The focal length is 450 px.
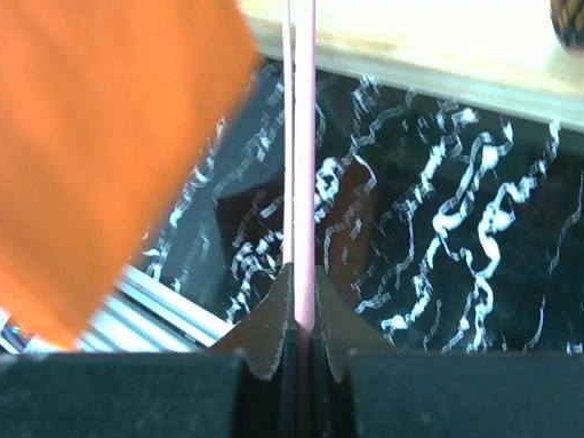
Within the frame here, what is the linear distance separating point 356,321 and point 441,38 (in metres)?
0.44

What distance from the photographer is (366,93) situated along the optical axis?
0.48 m

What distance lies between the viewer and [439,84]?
433 mm

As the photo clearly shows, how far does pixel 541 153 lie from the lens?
0.39m

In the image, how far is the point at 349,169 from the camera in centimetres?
46.3

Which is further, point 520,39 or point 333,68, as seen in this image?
point 333,68

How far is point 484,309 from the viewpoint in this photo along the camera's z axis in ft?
1.24

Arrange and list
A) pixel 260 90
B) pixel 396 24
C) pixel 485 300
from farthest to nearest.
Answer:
pixel 260 90
pixel 396 24
pixel 485 300

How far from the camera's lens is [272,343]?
0.08m

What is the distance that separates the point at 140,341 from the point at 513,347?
1.255 ft

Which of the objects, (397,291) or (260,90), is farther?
(260,90)

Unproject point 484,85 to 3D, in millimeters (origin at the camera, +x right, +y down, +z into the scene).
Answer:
(175, -122, 398)

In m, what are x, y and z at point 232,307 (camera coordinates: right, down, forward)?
(-0.062, 0.092, 0.472)

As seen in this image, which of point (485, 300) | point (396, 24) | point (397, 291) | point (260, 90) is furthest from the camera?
point (260, 90)

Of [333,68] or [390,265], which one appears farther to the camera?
[333,68]

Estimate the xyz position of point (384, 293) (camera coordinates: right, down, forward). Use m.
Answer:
(0.086, 0.069, 0.414)

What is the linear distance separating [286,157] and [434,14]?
0.723 feet

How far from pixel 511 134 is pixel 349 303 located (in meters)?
0.22

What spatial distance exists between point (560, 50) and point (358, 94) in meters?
0.20

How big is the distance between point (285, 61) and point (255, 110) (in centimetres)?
6.6

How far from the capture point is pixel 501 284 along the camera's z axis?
377 millimetres

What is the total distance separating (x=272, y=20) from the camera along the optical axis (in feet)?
1.82

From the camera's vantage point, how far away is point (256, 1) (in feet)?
1.88
